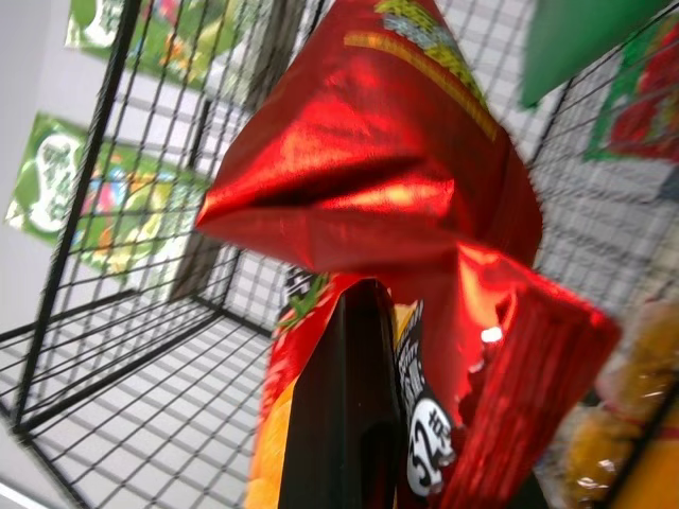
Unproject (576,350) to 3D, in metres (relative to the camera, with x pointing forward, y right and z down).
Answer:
(0.048, 0.027, 0.011)

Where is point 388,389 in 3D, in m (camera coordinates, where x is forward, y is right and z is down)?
(0.062, 0.007, 0.020)

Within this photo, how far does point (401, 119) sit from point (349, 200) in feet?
0.068

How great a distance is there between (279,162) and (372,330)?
3.9cm

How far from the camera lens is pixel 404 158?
3.27 inches

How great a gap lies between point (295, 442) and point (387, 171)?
5.3 cm

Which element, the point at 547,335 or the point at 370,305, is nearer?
the point at 547,335

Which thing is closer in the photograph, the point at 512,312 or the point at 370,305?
the point at 512,312

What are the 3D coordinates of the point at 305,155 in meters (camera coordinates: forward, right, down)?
(0.086, -0.007, -0.021)

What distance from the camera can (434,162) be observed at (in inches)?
3.28

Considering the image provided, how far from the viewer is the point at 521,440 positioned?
5.2 centimetres

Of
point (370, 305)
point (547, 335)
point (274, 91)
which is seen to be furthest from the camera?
point (274, 91)

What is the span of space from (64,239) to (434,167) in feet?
0.398

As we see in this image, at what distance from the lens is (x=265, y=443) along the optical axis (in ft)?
0.325

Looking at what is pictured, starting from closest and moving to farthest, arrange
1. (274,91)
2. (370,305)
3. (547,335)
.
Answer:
(547,335), (370,305), (274,91)

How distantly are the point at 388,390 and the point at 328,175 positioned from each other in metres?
0.044

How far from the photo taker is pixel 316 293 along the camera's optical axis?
0.389 ft

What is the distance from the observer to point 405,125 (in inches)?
3.43

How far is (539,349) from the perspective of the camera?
0.158ft

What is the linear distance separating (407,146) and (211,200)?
0.042 m

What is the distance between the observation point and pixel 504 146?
0.113 metres

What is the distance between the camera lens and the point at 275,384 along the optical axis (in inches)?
4.38

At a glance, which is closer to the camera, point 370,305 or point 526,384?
point 526,384
